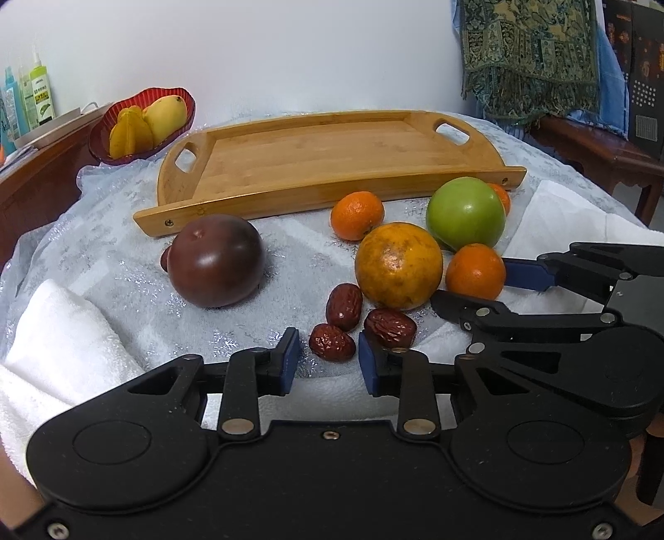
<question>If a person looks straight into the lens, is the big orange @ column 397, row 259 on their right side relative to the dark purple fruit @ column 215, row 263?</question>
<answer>No.</answer>
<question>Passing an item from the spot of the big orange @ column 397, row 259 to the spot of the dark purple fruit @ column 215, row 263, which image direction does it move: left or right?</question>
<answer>Left.</answer>
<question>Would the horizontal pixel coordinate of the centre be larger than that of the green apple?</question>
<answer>No.</answer>
